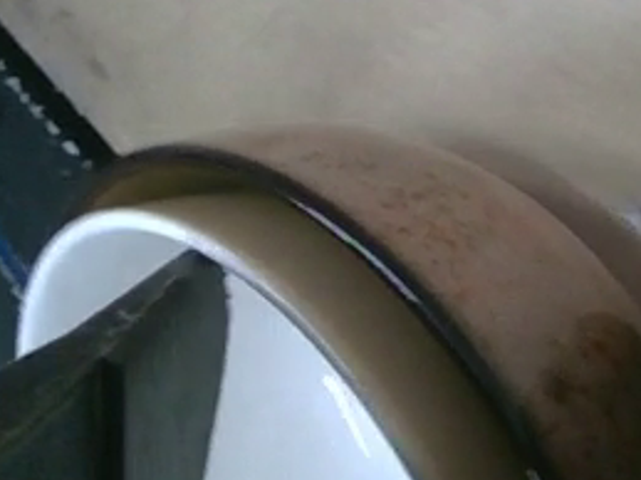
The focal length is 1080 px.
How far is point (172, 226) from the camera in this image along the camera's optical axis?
0.477 feet

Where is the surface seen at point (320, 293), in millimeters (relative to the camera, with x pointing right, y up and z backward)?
(0, -6, -129)

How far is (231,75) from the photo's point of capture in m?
0.247

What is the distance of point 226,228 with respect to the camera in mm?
139

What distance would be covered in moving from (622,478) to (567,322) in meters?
0.020

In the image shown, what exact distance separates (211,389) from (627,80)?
8.1cm

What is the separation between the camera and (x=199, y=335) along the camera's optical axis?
137 millimetres

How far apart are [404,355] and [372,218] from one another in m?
0.018

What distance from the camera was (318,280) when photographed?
0.130 metres

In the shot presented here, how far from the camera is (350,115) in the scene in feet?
0.725

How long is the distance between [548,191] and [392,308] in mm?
70

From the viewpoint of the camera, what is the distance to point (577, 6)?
0.561 feet

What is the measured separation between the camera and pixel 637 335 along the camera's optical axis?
0.468 ft

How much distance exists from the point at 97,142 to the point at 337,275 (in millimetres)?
186

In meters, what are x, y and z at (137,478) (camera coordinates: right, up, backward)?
(-0.018, -0.023, -0.111)

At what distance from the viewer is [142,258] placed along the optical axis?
0.159 meters

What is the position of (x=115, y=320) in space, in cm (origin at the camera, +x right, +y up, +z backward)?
(-2.1, -0.8, -11.9)
